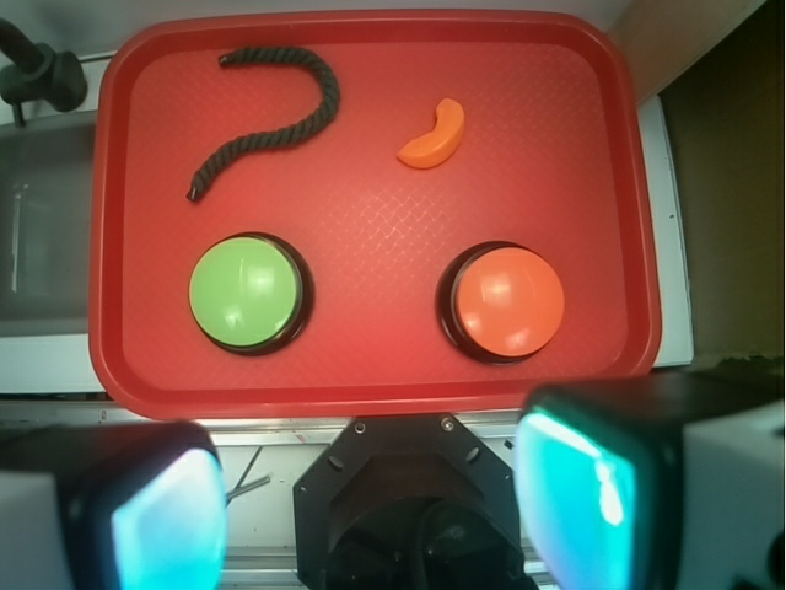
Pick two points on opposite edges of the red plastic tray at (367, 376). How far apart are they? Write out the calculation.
Real span ≈ 43.0 cm
Edge pixels: (94, 217), (648, 208)
Apparent span = √((648 − 94)² + (217 − 208)²) = 554 px
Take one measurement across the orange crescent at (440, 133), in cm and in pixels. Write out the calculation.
Real span ≈ 6.0 cm
Edge pixels: (413, 167), (462, 108)
Apparent span = √((462 − 413)² + (167 − 108)²) = 77 px
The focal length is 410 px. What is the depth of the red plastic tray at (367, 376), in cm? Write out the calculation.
Distance = focal length × real span / apparent span = 410 × 43.0 / 554 = 31.8 cm
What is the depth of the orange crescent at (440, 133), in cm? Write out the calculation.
Distance = focal length × real span / apparent span = 410 × 6.0 / 77 = 31.9 cm
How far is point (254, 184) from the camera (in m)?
0.315
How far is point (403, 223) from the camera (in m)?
0.312
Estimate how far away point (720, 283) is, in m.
0.294
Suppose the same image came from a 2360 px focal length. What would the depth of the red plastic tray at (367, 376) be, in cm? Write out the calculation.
Distance = focal length × real span / apparent span = 2360 × 43.0 / 554 = 183.2 cm
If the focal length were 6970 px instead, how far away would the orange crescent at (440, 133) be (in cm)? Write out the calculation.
Distance = focal length × real span / apparent span = 6970 × 6.0 / 77 = 543.1 cm
